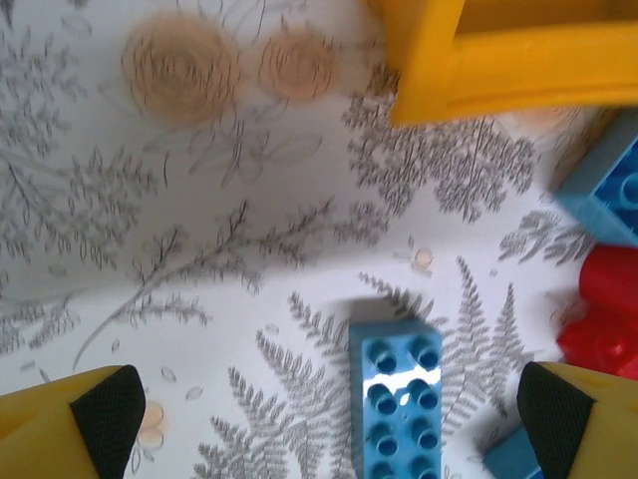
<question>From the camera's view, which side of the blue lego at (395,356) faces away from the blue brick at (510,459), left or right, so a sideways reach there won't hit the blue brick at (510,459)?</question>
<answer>left</answer>
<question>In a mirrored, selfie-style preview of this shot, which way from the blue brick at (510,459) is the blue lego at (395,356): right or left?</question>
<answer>right</answer>
